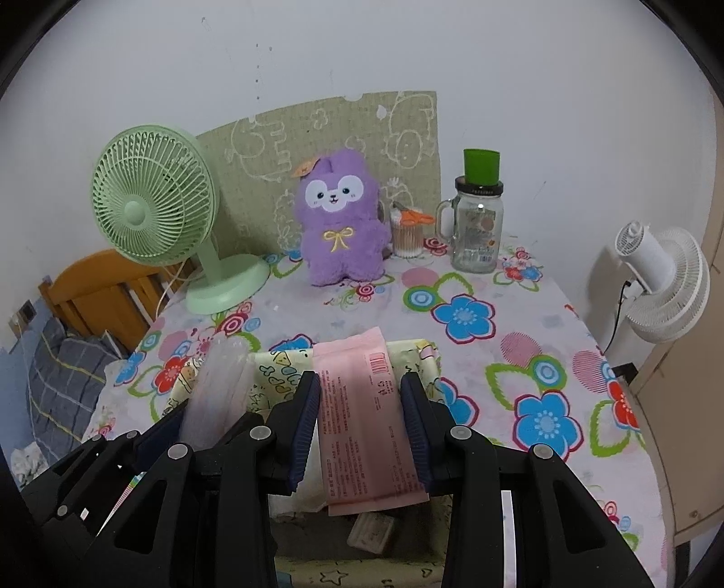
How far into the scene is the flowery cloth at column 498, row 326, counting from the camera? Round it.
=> 12 inches
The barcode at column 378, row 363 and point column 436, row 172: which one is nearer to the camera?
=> the barcode at column 378, row 363
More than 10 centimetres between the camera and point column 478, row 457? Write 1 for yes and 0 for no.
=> 0
